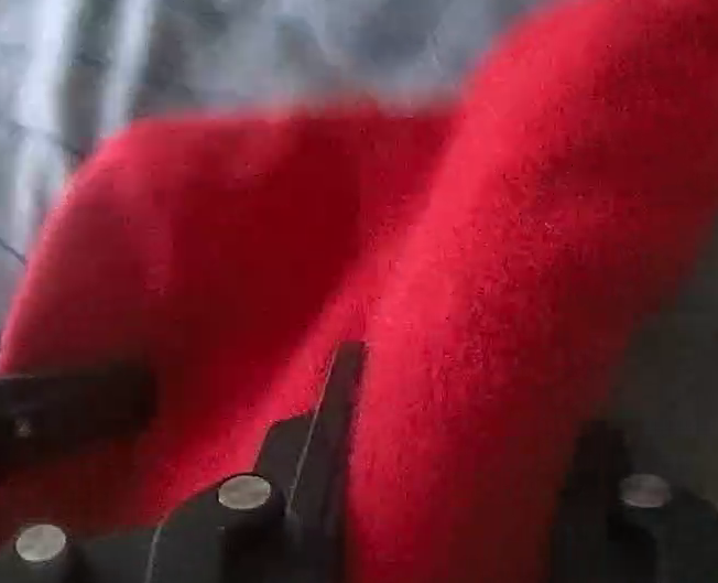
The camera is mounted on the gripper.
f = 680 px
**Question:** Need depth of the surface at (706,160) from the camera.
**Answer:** around 9.9 centimetres

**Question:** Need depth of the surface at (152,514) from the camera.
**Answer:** around 14.5 centimetres

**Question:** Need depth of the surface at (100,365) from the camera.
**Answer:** around 15.2 centimetres

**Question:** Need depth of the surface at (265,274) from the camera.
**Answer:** around 15.9 centimetres

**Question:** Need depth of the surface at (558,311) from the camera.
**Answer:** around 8.9 centimetres

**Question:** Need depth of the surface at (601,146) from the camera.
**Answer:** around 9.7 centimetres

